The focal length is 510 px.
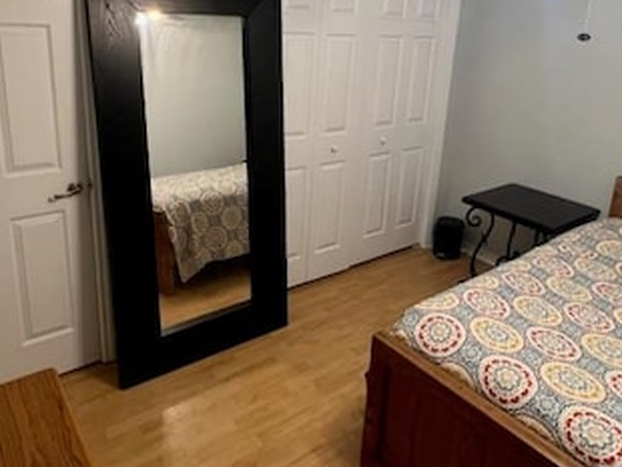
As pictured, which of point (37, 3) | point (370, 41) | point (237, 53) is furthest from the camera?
point (370, 41)

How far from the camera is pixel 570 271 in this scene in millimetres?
2209

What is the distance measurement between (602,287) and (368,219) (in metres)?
1.63

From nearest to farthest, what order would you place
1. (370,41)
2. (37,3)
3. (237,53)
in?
(37,3) < (237,53) < (370,41)

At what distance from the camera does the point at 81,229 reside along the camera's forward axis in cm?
226

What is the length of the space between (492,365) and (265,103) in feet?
5.04

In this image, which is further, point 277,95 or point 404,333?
point 277,95

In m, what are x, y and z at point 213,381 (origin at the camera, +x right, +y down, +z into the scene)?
(-0.45, 0.66, 2.50)

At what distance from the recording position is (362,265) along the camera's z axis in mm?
3616

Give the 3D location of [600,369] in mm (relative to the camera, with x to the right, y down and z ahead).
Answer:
(908, 406, 1655)

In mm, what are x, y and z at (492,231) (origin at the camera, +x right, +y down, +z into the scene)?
(1261, -48, 3531)

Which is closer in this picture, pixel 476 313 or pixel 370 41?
pixel 476 313

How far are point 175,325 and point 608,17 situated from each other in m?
2.81

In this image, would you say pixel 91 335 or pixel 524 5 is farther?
pixel 524 5

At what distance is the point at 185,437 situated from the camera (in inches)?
86.6

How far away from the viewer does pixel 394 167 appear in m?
3.46

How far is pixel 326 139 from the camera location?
300 centimetres

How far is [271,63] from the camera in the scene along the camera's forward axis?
7.89 feet

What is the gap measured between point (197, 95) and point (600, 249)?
6.61 ft

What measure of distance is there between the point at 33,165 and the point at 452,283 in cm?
256

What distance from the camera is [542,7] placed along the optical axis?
2905mm

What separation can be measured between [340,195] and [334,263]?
0.48 meters

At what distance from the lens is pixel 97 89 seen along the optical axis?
6.50ft
